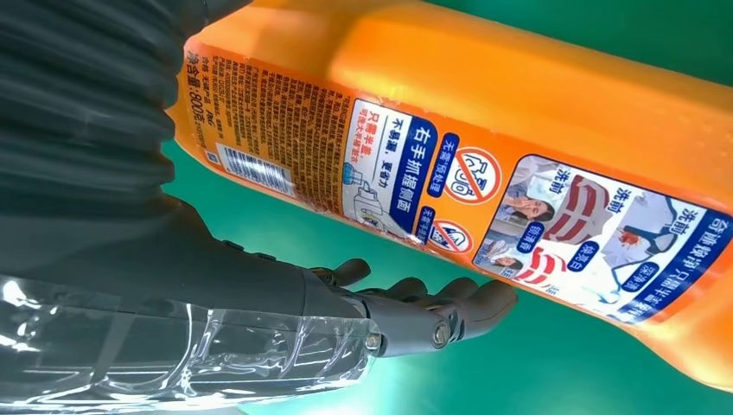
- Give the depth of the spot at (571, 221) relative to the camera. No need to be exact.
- approx. 10 cm
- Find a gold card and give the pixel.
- The camera can't see the gold card from here.
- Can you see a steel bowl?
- no
